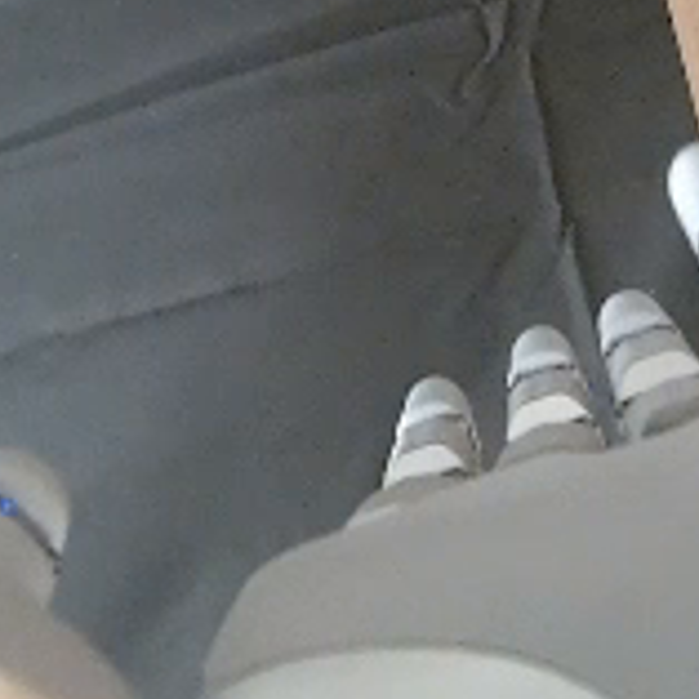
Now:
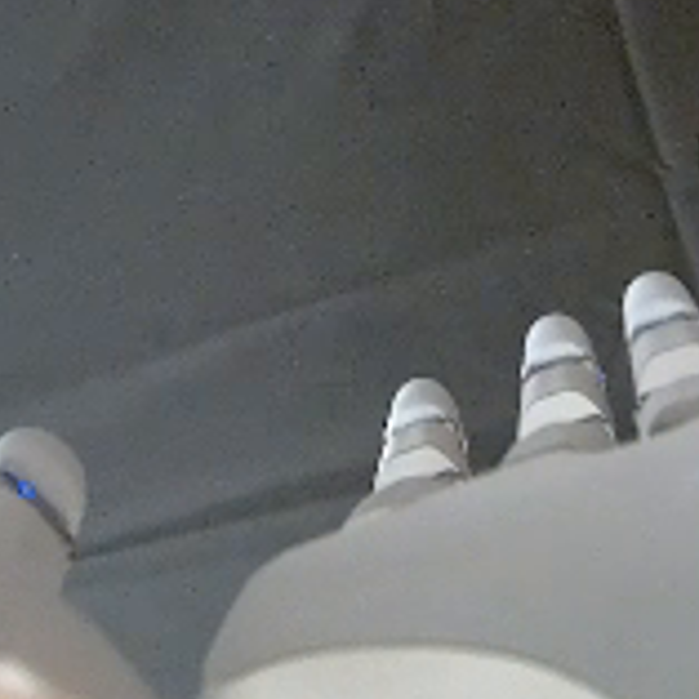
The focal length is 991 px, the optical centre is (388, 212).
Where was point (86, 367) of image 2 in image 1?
out of view
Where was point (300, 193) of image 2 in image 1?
out of view
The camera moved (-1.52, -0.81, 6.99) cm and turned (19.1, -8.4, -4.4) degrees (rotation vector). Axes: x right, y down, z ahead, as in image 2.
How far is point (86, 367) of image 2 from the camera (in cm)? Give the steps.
In image 1: out of view, so can't triangulate
Depth by eye: about 54.1 cm
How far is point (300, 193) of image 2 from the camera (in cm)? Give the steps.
In image 1: out of view, so can't triangulate
Depth by eye: about 55.2 cm
